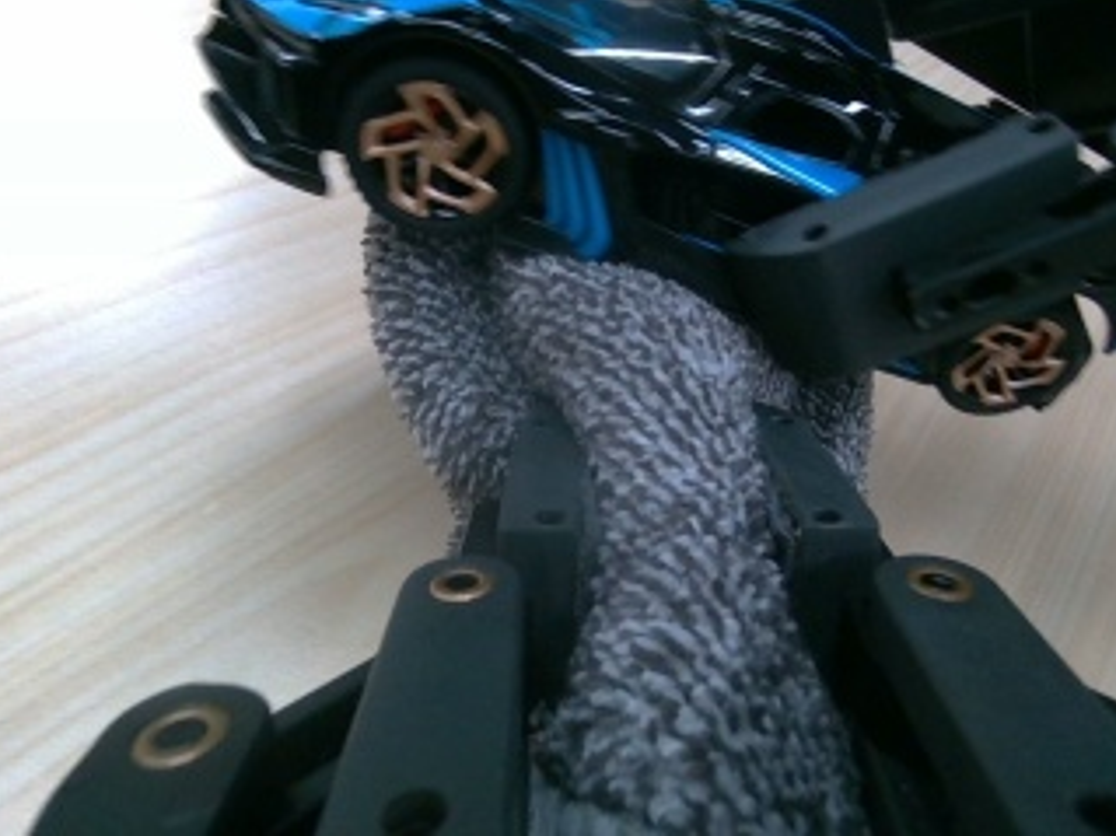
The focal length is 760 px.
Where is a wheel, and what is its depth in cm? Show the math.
Position in the image: (432, 131)
Edge pixels: (341, 146), (530, 146)
Span in the image = 530 - 341 = 189 px
Actual span ≈ 2.2 cm
Distance = focal length × actual span / span in the image = 760 × 2.2 / 189 = 8.8 cm
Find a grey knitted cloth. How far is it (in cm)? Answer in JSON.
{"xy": [690, 739], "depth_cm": 5.4}
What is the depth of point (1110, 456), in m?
0.23
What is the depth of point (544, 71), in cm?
8.8
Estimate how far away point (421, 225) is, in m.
0.09
